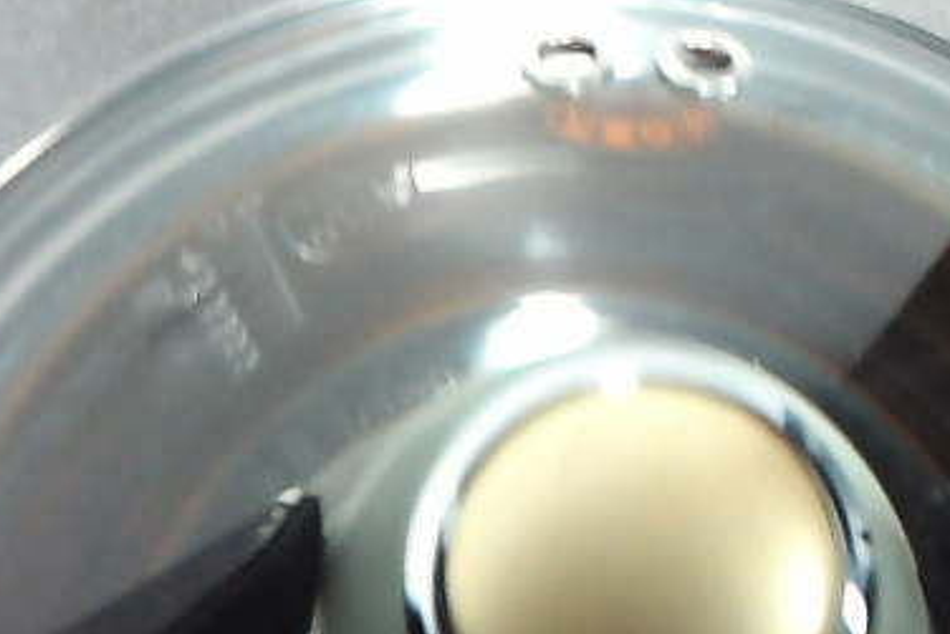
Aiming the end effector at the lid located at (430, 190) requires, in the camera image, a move up.
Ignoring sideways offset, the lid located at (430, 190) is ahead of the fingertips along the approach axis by 8.3 centimeters.
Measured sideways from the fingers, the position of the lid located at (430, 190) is 3.5 centimeters to the left.
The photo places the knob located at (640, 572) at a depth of 11.2 centimeters.
